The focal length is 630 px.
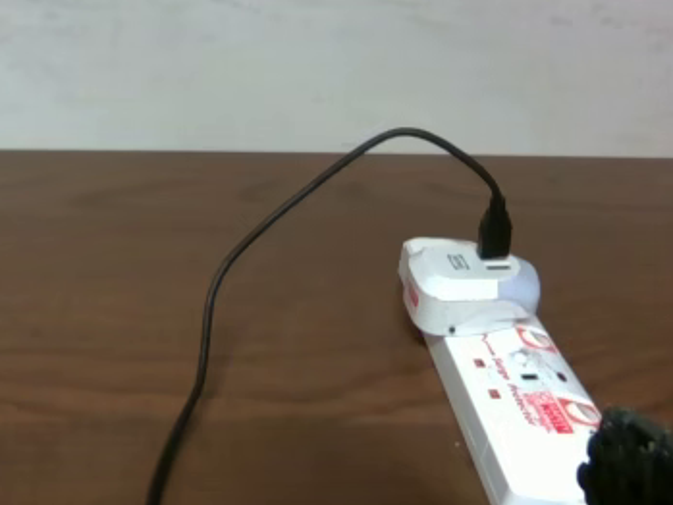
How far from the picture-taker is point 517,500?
0.27 metres

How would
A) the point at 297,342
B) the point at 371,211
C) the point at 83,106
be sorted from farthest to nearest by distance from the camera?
the point at 83,106 → the point at 371,211 → the point at 297,342

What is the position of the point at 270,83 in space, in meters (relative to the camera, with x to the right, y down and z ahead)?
(-0.062, -0.157, 0.580)

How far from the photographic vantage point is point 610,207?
22.09 inches

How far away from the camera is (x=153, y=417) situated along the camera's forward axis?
312 millimetres

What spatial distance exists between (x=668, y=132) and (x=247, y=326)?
1.629ft

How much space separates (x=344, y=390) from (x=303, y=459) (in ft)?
0.17

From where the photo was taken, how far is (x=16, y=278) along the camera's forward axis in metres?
0.40

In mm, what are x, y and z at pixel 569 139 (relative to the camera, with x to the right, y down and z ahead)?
(227, -111, 648)

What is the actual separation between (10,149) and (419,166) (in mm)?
397

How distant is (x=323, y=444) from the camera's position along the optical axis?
30.9 centimetres

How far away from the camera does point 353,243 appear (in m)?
0.48

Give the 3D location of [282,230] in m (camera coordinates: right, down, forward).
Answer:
(-0.043, -0.017, 0.486)

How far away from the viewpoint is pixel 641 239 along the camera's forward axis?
1.697 ft

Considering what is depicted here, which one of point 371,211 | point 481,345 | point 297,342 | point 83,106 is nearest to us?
point 481,345

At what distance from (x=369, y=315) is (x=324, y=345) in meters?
0.04

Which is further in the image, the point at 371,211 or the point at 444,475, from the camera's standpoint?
the point at 371,211

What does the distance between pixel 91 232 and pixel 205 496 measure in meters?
0.26

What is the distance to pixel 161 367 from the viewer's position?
344mm

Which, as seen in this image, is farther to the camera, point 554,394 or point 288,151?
point 288,151

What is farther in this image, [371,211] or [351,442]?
[371,211]

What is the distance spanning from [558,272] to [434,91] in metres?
0.23

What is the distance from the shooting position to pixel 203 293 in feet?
1.34
